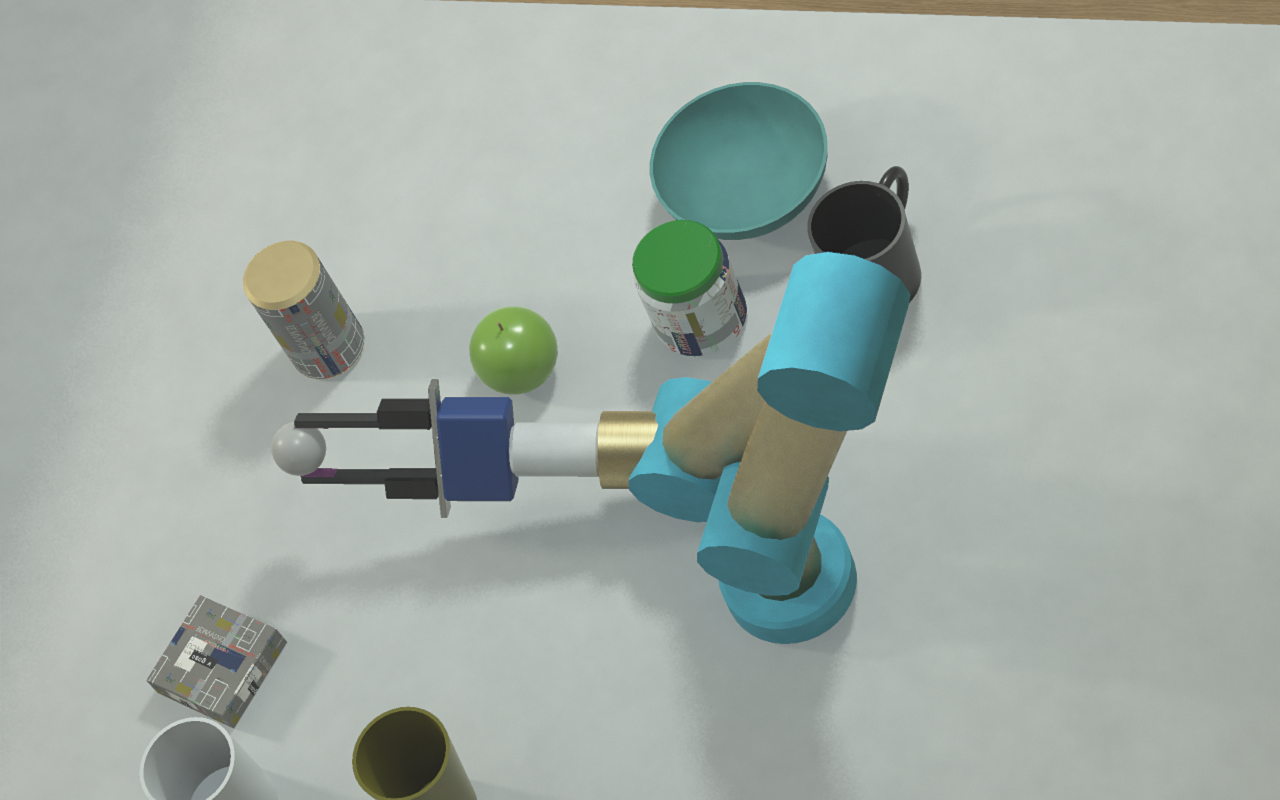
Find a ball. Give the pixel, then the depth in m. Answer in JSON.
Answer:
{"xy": [298, 449], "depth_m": 2.113}

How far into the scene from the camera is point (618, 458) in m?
2.076

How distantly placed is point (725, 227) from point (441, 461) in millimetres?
331

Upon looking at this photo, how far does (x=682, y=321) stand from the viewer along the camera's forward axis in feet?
7.069

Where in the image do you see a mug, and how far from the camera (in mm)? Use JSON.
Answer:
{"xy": [868, 225], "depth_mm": 2200}

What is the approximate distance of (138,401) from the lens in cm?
232.0

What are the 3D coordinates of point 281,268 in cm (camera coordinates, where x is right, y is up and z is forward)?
(-29.2, 10.7, 219.9)

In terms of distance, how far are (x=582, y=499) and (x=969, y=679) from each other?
35.4cm

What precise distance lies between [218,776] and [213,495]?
257mm

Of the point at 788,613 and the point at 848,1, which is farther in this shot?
the point at 848,1

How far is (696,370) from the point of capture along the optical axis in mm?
2201

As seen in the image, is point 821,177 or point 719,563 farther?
point 821,177

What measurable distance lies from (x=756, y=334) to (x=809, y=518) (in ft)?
0.899

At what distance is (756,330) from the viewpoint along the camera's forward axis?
2.206 metres

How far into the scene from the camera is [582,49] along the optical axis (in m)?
2.396

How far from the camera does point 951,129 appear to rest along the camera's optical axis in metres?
2.259

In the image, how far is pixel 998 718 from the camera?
198.9 centimetres

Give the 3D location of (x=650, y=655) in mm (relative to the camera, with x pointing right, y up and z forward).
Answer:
(8, -197, 2083)

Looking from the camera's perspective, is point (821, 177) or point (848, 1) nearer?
point (821, 177)
